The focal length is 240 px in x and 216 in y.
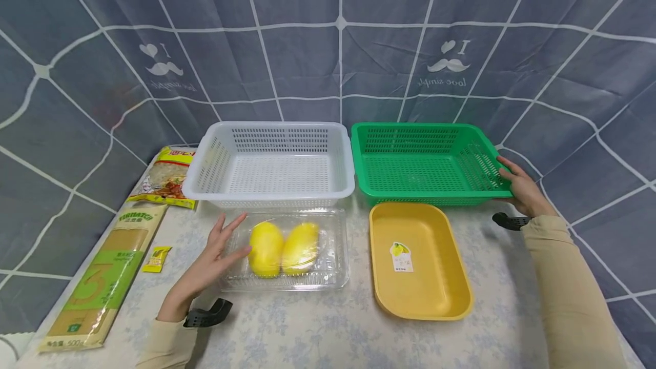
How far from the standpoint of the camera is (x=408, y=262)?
49.5 cm

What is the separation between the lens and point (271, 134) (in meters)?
0.64

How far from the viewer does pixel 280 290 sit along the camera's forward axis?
45.1 cm

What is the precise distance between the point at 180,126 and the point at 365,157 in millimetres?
527

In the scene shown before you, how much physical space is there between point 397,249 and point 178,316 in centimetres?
39.7

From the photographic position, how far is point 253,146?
26.38 inches

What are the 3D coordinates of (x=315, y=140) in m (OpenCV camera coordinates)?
(-0.044, -0.132, 0.663)

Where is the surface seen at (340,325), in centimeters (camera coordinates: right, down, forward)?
(1.6, 27.4, 42.2)

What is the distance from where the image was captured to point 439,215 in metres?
0.51

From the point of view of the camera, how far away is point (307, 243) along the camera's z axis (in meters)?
0.46

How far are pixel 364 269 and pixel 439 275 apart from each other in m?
0.15

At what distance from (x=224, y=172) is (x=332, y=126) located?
12.15 inches

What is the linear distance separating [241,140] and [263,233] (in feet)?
1.05

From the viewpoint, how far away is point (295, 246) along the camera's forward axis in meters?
0.46

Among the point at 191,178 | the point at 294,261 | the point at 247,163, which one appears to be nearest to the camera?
the point at 294,261

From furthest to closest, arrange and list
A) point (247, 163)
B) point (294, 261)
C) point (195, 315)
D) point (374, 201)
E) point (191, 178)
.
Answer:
point (247, 163) → point (374, 201) → point (191, 178) → point (294, 261) → point (195, 315)

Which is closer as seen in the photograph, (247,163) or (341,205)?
(341,205)

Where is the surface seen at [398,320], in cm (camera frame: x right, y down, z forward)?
(11.9, 26.9, 42.8)

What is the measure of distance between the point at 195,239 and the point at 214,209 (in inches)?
3.33

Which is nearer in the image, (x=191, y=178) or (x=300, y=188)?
(x=191, y=178)

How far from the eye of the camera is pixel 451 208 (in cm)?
60.4

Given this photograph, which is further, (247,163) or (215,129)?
(247,163)

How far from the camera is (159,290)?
1.475 feet
